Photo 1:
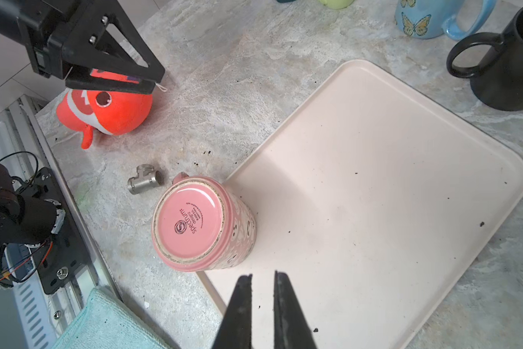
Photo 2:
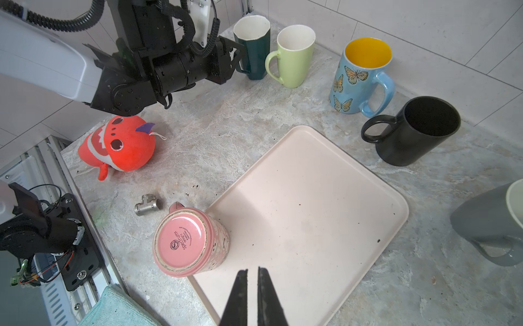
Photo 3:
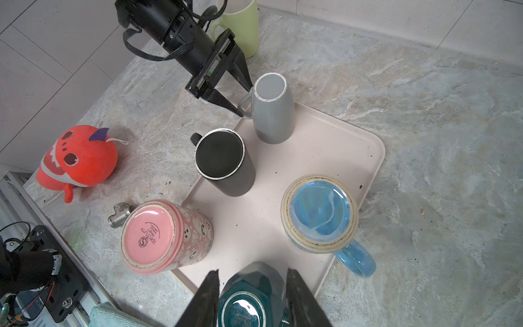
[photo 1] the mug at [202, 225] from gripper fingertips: 16.6 cm
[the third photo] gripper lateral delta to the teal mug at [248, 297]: 0.2 cm to the left
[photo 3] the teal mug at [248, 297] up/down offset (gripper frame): 10.2 cm down
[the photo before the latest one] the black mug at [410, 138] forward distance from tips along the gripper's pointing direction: 23.8 cm
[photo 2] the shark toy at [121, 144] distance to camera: 36.9 cm
